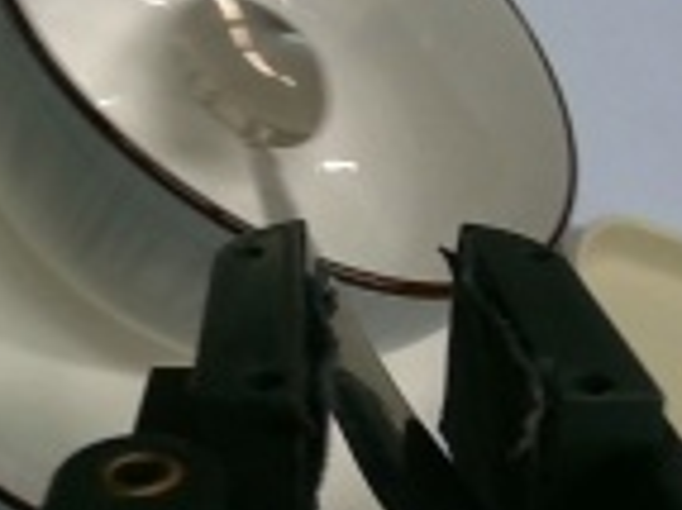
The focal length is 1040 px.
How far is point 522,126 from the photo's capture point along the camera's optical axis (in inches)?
8.02

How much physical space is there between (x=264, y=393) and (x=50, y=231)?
0.09 meters

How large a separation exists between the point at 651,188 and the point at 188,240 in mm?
243

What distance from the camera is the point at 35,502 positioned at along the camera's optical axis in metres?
0.15

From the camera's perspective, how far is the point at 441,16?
0.22 metres

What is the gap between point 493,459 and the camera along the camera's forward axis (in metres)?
0.09

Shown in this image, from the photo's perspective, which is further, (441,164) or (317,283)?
(441,164)

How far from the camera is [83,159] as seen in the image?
14.1 cm

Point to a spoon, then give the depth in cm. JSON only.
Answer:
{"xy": [245, 88], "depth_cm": 19.8}

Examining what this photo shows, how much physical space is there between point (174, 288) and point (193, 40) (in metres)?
0.06

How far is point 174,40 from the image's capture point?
195 mm

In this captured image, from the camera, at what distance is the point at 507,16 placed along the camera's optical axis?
21.3cm

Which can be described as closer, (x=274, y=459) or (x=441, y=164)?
(x=274, y=459)

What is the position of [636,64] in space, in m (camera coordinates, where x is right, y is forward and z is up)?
(0.110, 0.396, 0.072)

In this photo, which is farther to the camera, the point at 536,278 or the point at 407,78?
the point at 407,78

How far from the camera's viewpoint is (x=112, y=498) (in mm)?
69

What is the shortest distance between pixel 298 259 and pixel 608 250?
0.734ft

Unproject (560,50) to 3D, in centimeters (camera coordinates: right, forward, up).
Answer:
(7.6, 36.8, 7.2)
